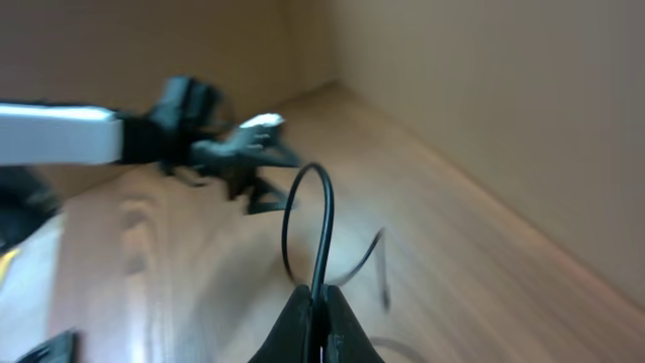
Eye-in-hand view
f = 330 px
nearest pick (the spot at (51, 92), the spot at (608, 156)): spot at (608, 156)
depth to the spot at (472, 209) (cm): 56.3
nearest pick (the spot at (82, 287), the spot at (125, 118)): spot at (125, 118)
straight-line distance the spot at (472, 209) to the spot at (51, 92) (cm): 84.4
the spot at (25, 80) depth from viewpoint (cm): 62.8
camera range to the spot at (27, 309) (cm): 59.2
